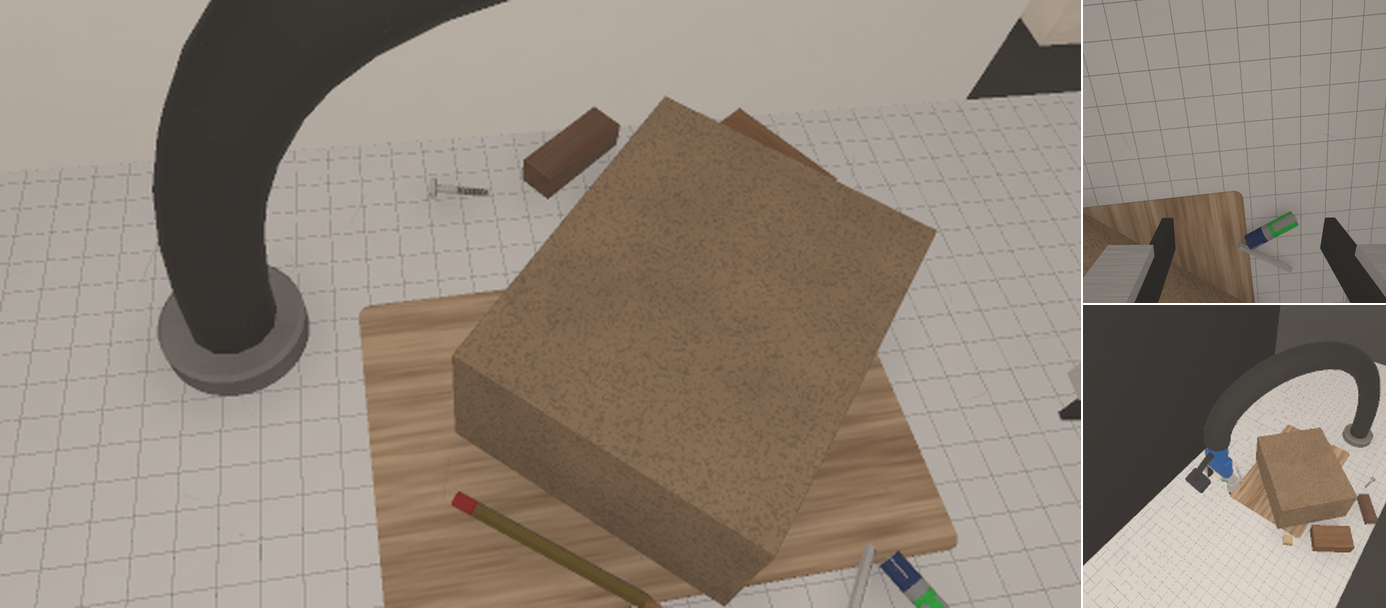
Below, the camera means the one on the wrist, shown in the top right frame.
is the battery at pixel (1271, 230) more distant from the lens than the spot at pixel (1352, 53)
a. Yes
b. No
a. Yes
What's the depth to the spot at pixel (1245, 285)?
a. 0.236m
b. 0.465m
a. 0.236m
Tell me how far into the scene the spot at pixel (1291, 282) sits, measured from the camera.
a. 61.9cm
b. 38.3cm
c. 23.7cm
c. 23.7cm
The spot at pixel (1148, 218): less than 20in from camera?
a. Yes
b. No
a. Yes
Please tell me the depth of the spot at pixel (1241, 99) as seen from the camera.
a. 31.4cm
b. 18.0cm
b. 18.0cm
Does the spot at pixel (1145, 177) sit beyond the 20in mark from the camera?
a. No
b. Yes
a. No
